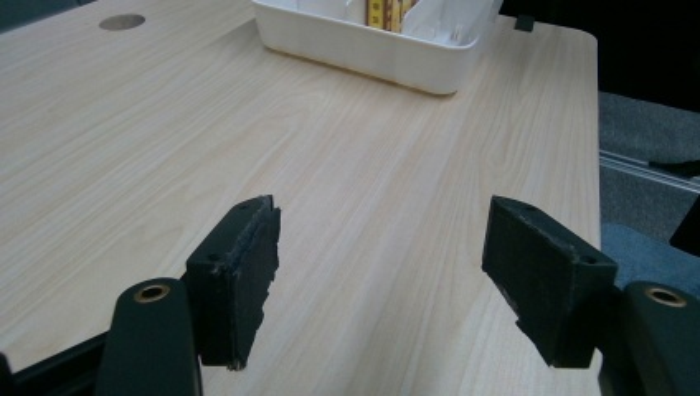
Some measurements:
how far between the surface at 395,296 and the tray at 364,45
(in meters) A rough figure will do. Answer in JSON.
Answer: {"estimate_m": 0.23}
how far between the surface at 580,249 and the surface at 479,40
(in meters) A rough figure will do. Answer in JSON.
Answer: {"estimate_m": 0.28}
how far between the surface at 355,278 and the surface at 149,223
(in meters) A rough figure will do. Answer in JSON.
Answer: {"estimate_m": 0.13}
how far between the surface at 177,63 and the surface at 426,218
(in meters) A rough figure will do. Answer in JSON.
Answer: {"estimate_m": 0.29}
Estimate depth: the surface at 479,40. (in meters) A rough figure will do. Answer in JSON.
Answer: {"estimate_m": 0.30}
